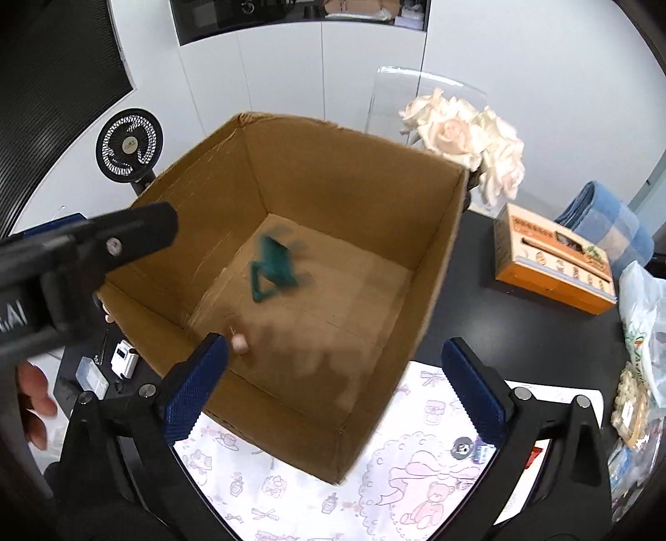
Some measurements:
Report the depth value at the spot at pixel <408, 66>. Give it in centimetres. Approximately 74.8 cm
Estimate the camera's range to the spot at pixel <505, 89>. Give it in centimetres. Approximately 68.3 cm
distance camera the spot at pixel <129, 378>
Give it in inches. Approximately 12.6 in
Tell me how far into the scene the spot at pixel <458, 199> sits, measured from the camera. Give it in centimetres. Approximately 21.8 cm
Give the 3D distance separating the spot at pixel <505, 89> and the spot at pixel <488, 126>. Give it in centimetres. Approximately 81.2 cm
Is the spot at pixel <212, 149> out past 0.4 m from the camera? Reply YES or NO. NO
